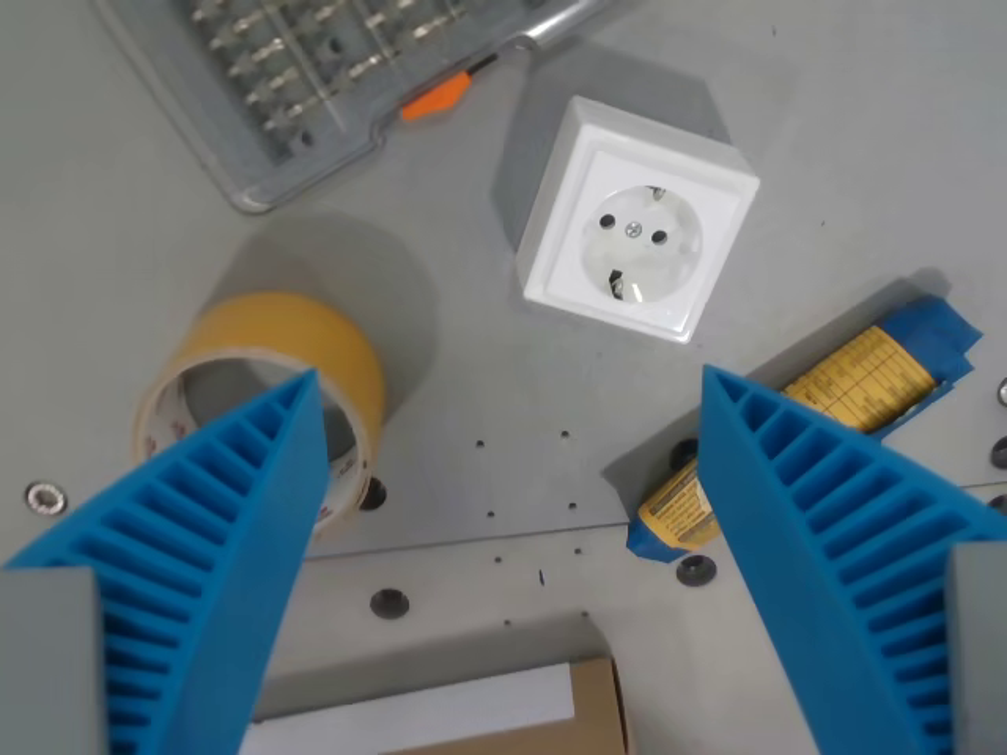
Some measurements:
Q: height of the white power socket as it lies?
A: I'd say 0.050 meters.
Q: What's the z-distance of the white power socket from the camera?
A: Close to 0.324 meters.
